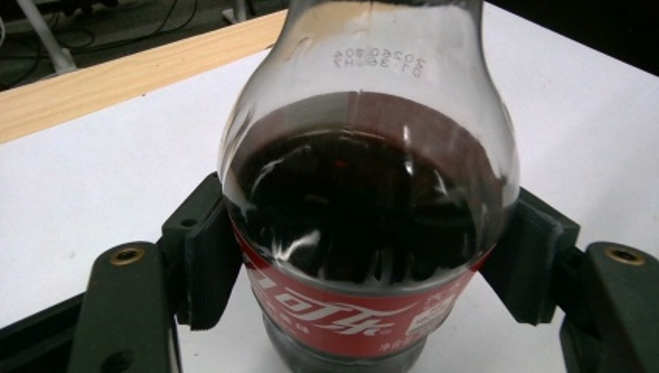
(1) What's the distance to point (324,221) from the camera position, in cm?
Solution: 6.3 centimetres
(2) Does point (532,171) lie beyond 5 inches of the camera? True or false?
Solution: true
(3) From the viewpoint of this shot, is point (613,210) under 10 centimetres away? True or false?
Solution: false
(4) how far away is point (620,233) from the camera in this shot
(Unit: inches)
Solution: 8.0 inches
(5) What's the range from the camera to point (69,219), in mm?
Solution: 180 millimetres
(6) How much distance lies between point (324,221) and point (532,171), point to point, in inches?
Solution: 8.5 inches
